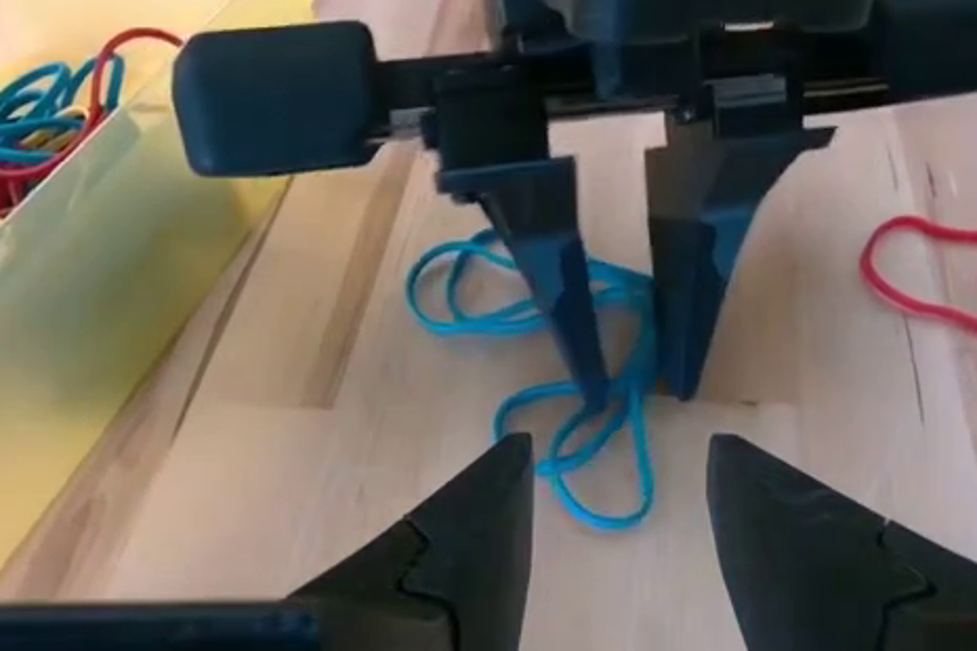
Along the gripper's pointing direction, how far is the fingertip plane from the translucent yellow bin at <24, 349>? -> Measured along the approach axis, the fingertips are short of the translucent yellow bin at <24, 349> by 0.055m.
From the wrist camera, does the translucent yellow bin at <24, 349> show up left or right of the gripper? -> The translucent yellow bin at <24, 349> lies to the gripper's left.
